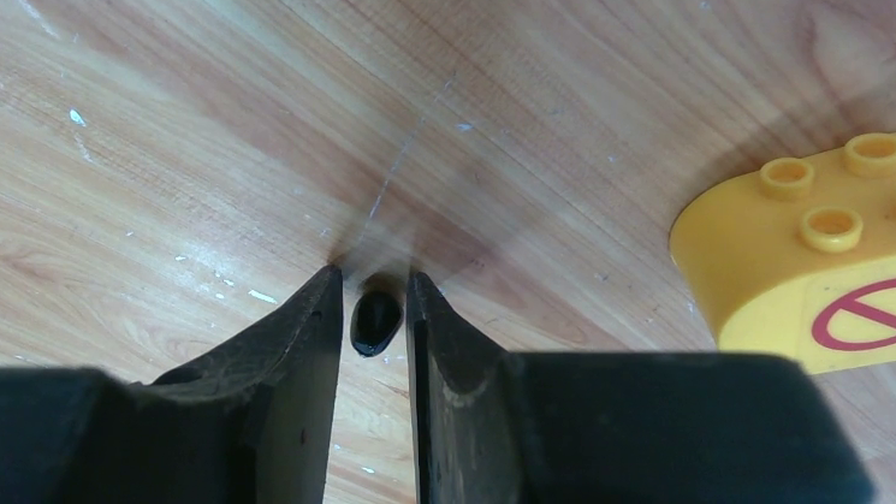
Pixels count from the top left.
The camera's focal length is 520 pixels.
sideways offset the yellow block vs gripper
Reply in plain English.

Roughly 86 millimetres right for the yellow block.

